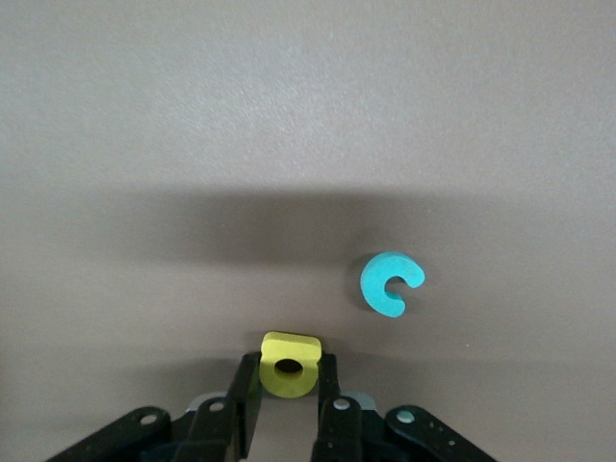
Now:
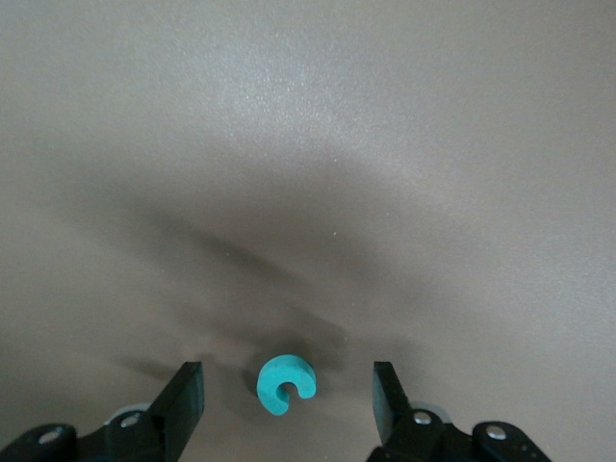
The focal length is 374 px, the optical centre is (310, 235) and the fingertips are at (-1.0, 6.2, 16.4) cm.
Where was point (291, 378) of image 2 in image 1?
[394, 272]
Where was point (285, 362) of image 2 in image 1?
[381, 257]
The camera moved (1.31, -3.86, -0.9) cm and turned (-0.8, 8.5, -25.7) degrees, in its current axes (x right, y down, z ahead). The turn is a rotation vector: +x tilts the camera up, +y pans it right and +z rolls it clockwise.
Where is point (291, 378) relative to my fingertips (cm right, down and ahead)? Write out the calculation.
Same point in image 1: (394, 272)
Lens distortion: small
Without the rotation = (394, 272) rotated by (0.8, -8.5, 25.7) degrees = (316, 286)
Disparity in y = 286 − 378 = -92 px
Pixels from centre = 286 − 235 = 51 px
Depth = (focal length × move down − pixels from centre × move ahead) / disparity = (374 × (-3.86) − 51 × (-0.9)) / (-92) = (-1443.64 − (-45.9)) / (-92) = -1397.74 / (-92) = 15.2 cm
Right of the camera = (x − centre x) × depth / focal length = (291 − 310) × 15.2 / 374 = -0.8 cm
Down from the camera = (y − centre y) × depth / focal length = (378 − 235) × 15.2 / 374 = 5.8 cm
Offset = (right, down, depth) − fingertips = (-0.8, 5.8, 15.2) − (-1.0, 6.2, 16.4) = (0.2, -0.4, -1.2) cm
Between the fingers? yes
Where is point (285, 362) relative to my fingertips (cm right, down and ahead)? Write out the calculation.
Same point in image 1: (381, 257)
Lens distortion: small
Without the rotation = (381, 257) rotated by (0.8, -8.5, 25.7) degrees = (311, 268)
Disparity in y = 268 − 362 = -94 px
Pixels from centre = 268 − 235 = 33 px
Depth = (focal length × move down − pixels from centre × move ahead) / disparity = (374 × (-3.86) − 33 × (-0.9)) / (-94) = (-1443.64 − (-29.7)) / (-94) = -1413.94 / (-94) = 15.0 cm
Right of the camera = (x − centre x) × depth / focal length = (285 − 310) × 15.0 / 374 = -1.0 cm
Down from the camera = (y − centre y) × depth / focal length = (362 − 235) × 15.0 / 374 = 5.1 cm
Offset = (right, down, depth) − fingertips = (-1.0, 5.1, 15.0) − (-1.0, 6.2, 16.4) = (0.0, -1.1, -1.4) cm
Between the fingers? maybe
